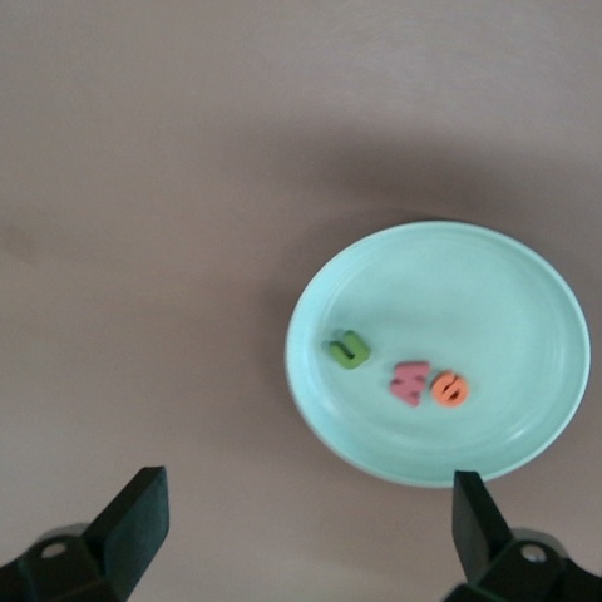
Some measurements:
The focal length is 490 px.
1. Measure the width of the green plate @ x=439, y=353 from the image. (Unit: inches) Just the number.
7.8
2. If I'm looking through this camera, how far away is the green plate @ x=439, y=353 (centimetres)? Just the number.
34.3
